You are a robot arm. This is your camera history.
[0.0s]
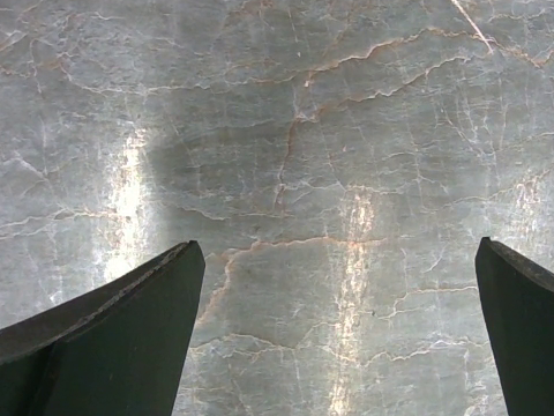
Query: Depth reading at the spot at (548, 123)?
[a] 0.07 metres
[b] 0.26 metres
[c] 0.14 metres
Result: b
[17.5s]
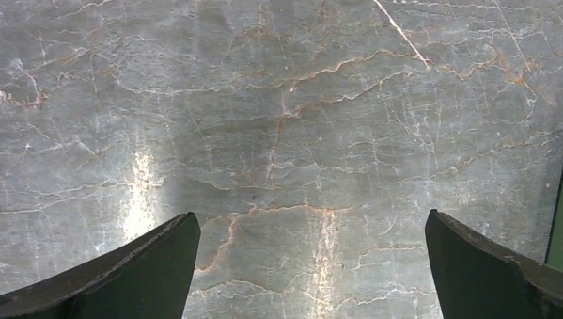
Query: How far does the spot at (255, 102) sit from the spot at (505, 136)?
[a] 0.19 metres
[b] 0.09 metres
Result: a
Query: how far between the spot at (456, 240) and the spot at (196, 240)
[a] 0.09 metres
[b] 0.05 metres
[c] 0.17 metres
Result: a
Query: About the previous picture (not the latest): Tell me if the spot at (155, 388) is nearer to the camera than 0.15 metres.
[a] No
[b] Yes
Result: b
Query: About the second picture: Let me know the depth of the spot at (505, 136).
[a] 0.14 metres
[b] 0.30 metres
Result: b
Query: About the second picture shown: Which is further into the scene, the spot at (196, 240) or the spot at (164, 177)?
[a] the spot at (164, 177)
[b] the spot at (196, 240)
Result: a
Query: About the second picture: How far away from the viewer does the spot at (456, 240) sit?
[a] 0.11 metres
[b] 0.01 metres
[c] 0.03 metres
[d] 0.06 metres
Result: a
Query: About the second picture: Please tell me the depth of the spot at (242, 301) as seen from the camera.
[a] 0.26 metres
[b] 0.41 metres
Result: a
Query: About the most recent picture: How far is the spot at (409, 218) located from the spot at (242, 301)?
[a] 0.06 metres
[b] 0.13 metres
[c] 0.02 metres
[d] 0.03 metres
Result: b
